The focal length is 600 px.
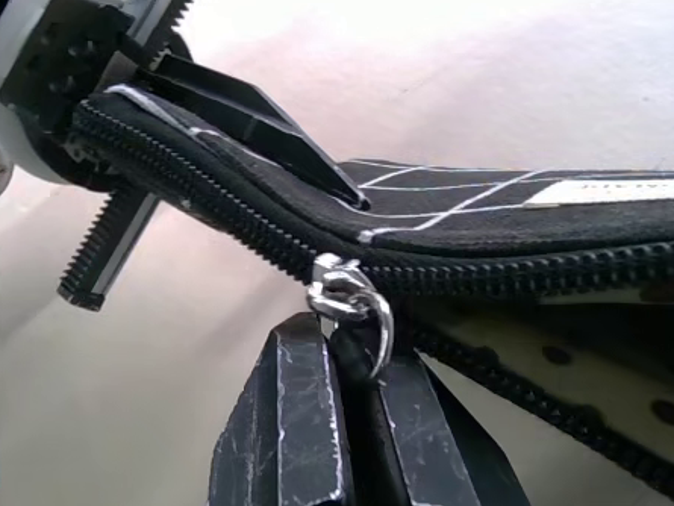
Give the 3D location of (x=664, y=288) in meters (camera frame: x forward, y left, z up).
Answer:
(0.069, -0.036, -0.004)

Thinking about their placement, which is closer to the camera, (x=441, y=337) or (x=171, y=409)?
(x=441, y=337)

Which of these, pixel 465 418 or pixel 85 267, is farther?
pixel 85 267

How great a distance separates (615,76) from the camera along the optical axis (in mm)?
183

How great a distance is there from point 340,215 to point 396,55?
15.1 cm

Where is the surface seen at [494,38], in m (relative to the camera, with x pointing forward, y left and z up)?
(0.212, -0.054, 0.074)

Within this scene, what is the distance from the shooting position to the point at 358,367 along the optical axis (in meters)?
0.078

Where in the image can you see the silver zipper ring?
(349, 303)

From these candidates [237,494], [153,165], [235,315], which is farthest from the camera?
[235,315]

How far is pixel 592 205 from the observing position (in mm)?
89

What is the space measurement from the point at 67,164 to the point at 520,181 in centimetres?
11.4

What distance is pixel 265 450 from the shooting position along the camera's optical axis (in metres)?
0.061

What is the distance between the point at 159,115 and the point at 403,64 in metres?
0.128

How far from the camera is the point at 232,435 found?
6.7 cm

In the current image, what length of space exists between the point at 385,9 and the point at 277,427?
220 millimetres

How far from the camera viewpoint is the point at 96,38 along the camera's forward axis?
145mm

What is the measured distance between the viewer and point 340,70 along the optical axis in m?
0.242

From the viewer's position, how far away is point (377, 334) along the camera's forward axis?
0.082 metres
